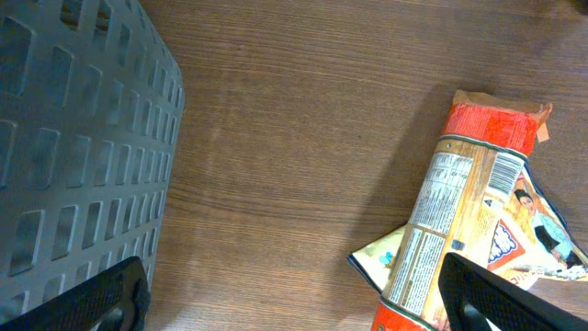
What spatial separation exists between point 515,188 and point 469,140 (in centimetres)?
7.3

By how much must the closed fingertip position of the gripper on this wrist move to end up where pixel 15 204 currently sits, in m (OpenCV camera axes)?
(-0.126, -0.016, 0.038)

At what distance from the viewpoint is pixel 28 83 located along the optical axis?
129 mm

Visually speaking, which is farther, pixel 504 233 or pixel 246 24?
pixel 246 24

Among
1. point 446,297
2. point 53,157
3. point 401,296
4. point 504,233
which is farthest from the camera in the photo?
point 504,233

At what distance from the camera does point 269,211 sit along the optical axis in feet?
1.119

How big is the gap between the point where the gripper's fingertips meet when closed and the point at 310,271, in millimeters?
258

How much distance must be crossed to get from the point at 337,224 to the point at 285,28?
238 mm

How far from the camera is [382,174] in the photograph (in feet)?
1.127

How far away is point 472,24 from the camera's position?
35.3 cm

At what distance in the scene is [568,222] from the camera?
340 millimetres

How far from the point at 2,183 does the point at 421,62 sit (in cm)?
37.8

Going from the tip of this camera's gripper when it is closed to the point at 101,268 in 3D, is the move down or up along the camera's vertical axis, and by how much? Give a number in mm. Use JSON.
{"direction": "down", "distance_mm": 41}

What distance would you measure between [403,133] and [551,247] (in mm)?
184

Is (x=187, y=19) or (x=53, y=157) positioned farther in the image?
(x=187, y=19)

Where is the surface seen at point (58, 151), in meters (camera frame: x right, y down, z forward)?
(-0.125, -0.008, 0.155)

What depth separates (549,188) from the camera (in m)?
0.342

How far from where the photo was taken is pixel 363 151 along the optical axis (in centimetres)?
34.5

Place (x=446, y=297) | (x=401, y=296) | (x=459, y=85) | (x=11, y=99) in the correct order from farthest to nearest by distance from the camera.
(x=459, y=85), (x=401, y=296), (x=11, y=99), (x=446, y=297)

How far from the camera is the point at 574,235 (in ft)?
1.112

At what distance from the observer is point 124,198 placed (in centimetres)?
23.8

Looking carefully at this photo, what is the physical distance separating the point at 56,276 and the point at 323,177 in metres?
0.248

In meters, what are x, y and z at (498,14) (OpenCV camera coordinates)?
(0.243, -0.182, 0.354)

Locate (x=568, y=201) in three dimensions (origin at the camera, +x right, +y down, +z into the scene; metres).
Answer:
(0.315, 0.041, 0.341)

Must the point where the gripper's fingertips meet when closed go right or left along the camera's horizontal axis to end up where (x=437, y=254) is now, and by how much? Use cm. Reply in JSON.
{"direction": "right", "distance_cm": 13.4}

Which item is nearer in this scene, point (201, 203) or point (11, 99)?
point (11, 99)

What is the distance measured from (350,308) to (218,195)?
19.7cm
